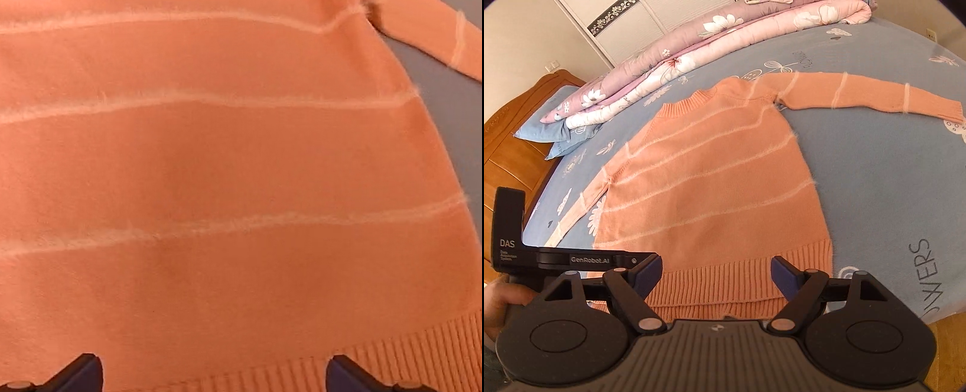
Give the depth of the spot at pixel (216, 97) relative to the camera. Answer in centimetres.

26.6 cm

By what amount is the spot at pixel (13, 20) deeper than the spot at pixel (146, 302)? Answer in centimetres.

6.8 cm

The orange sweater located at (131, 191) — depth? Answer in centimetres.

21.9 cm

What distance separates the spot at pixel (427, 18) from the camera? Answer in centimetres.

39.6 cm

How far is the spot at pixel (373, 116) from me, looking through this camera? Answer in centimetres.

30.0 cm

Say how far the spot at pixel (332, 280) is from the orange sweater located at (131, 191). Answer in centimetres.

11.3 cm

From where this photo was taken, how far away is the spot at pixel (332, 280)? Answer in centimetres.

22.6 cm

